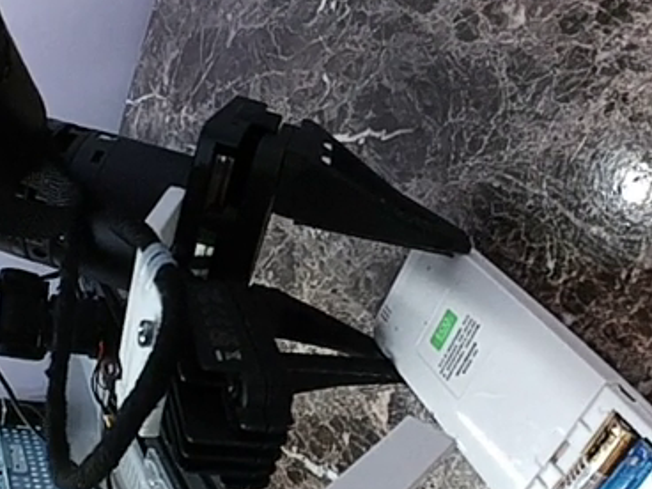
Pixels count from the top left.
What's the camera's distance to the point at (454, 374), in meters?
I'd say 0.209 meters.
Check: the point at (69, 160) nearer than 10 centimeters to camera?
nope
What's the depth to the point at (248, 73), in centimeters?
Roughly 43.1 centimeters from the viewpoint.
